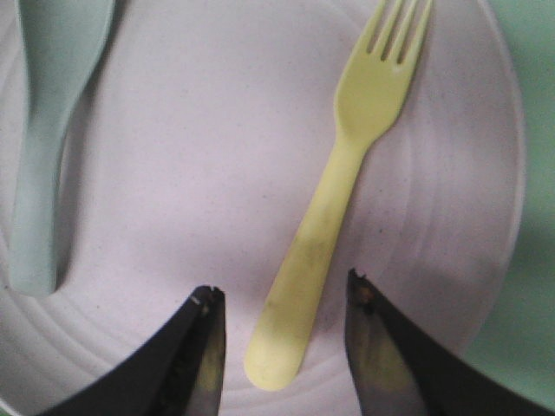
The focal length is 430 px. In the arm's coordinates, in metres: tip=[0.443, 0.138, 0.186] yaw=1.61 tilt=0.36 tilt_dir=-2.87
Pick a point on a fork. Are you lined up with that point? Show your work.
Fork: pixel (370, 93)
Spot straight below the gripper: (295, 280)
Offset right in the picture: about 0.030 m
Offset up in the picture: about 0.070 m
Picture right, in the arm's axes = (cos(yaw), sin(yaw)) = (cos(1.61), sin(1.61)) = (-0.039, 0.999)
Picture up, in the arm's axes = (-sin(yaw), cos(yaw)) = (-0.999, -0.039)
Move = offset right * picture right + offset up * picture up = 0.030 * (-0.039, 0.999) + 0.070 * (-0.999, -0.039) = (-0.071, 0.027) m
Target = tip + move = (0.443, 0.138) + (-0.071, 0.027) = (0.372, 0.165) m
Length of the move = sqrt((-0.071)^2 + 0.027^2) = 0.076 m
Lined up (within 0.02 m)? 0.076 >= 0.02, so no
